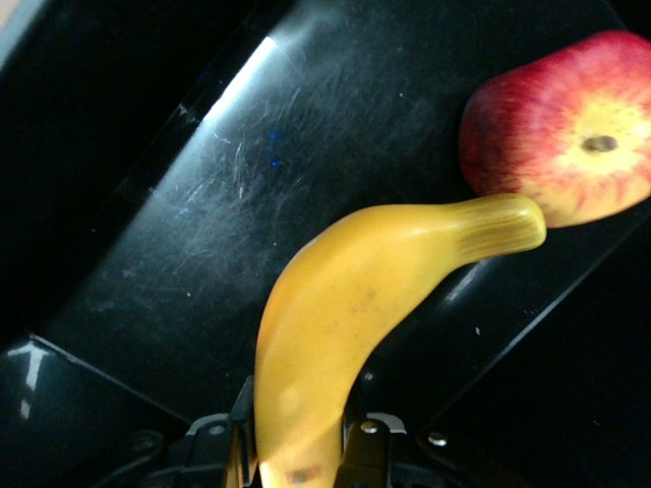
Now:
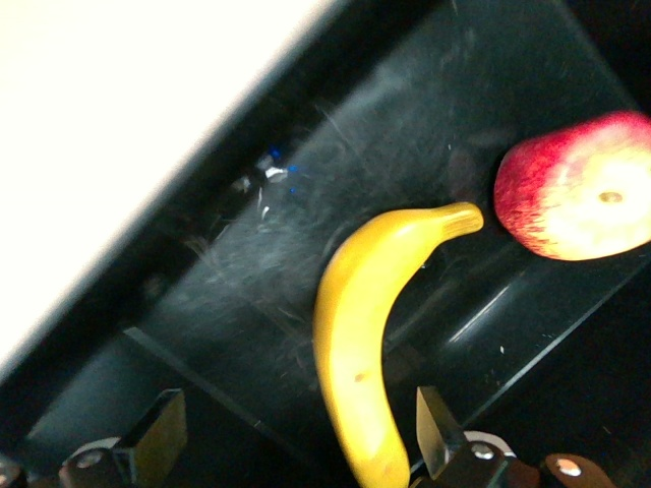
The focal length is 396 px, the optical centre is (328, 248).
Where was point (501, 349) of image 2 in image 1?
[477, 330]
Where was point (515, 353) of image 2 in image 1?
[492, 334]
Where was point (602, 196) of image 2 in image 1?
[586, 144]
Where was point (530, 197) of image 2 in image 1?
[497, 151]
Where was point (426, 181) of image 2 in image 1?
[375, 139]
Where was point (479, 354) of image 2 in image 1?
[451, 338]
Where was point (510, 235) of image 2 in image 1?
hidden
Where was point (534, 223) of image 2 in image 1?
[504, 183]
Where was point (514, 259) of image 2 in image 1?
hidden
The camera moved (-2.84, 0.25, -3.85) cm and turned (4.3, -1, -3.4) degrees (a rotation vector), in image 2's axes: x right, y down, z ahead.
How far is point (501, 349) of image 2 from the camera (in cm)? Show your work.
Same point in image 1: (477, 330)
Lens distortion: small
With the camera's turn undone = (477, 330) rotated by (-4.3, 1, 3.4) degrees = (482, 371)
Shift in y = 371 - 349 = 22 px
Pixels from centre = 371 - 248 = 123 px
Depth = (focal length × move down - pixels from centre × move ahead) / shift = (396 × 0.25 - 123 × (-3.85)) / 22 = (99 - (-473.55)) / 22 = 572.55 / 22 = 26.0 cm
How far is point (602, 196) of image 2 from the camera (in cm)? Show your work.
Same point in image 1: (586, 144)
Lens distortion: small
With the camera's turn undone = (586, 144) rotated by (-4.3, 1, 3.4) degrees = (597, 190)
Shift in y = 190 - 196 = -6 px, too small to triangulate
Depth ≈ 16.7 cm
